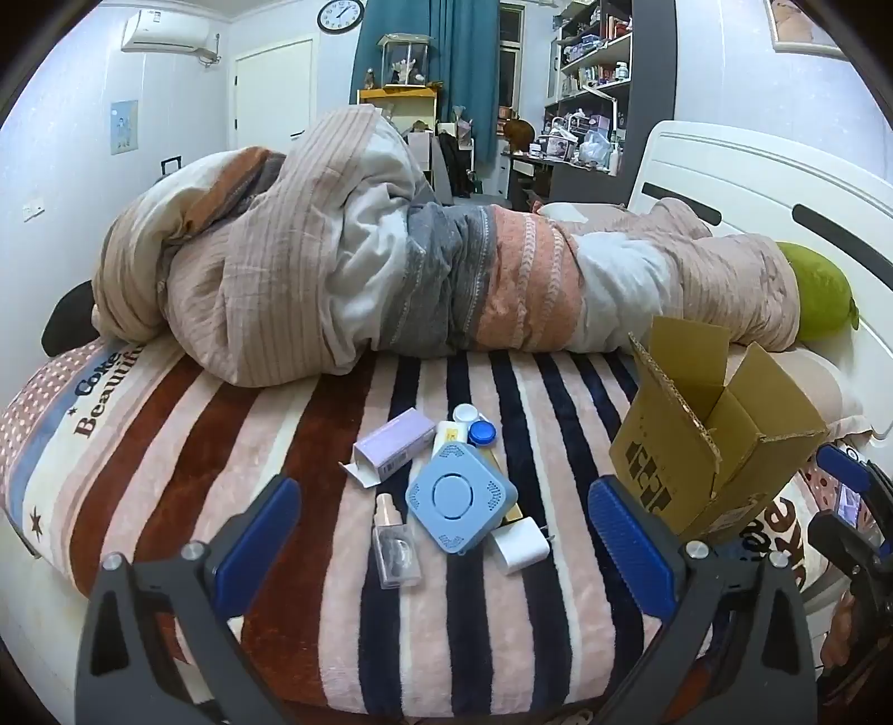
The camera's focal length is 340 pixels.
foreground pick, the striped blanket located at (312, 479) vs the open cardboard box located at (709, 446): The open cardboard box
the purple box located at (393, 443)_width: 5 cm
farther from viewpoint the white charger vs the rolled duvet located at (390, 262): The rolled duvet
the purple box located at (393, 443) ↔ the open cardboard box located at (709, 446) distance: 29 cm
length of the purple box located at (393, 443): 10 cm
real distance the rolled duvet to the white charger located at (520, 547): 31 cm
